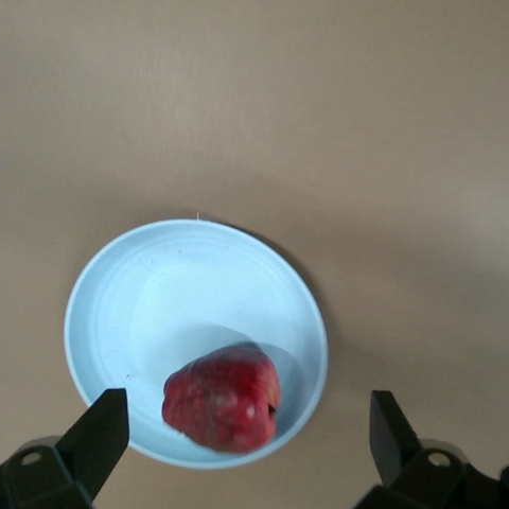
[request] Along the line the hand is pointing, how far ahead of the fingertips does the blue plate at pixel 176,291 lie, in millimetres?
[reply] Around 151 mm forward.
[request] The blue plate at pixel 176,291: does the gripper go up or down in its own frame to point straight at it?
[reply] Shift up.
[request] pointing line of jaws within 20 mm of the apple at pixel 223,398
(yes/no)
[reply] No
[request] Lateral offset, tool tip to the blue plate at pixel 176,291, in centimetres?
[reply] Just about 6.5 cm to the left.
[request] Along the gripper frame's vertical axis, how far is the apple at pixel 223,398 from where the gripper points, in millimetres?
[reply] It's 37 mm down.
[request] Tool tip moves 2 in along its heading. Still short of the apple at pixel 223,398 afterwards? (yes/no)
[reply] Yes
